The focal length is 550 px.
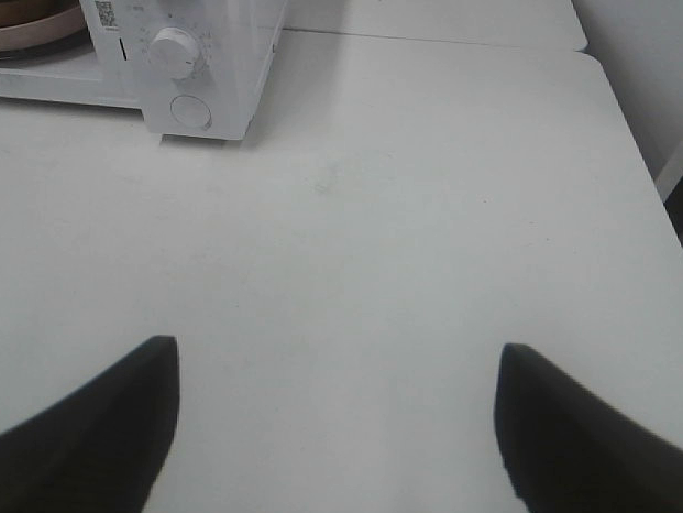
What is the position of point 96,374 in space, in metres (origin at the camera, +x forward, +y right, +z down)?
(0.375, -0.164, 0.079)

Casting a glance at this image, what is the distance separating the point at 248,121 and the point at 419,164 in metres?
0.169

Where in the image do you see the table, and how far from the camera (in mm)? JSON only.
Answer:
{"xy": [432, 211], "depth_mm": 483}

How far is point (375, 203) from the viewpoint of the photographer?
0.487 meters

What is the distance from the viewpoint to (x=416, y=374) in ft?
1.246

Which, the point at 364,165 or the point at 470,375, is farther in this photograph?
the point at 364,165

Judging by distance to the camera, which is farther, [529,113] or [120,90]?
[529,113]

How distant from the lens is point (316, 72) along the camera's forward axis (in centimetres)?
61.8

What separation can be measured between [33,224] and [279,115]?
0.817 ft

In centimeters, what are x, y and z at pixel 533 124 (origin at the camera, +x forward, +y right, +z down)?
(56.8, 20.0, -13.7)

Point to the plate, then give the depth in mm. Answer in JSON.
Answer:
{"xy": [25, 31], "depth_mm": 508}

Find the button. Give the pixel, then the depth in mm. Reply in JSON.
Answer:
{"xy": [189, 111], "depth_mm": 497}

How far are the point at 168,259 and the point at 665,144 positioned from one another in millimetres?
533

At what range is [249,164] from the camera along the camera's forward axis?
0.517 meters

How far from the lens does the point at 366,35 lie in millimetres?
671

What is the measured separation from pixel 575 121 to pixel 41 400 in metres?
0.540

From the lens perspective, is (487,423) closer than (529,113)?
Yes

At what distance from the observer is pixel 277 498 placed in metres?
0.327

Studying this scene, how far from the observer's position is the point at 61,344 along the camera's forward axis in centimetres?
39.2

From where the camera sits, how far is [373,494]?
12.95 inches
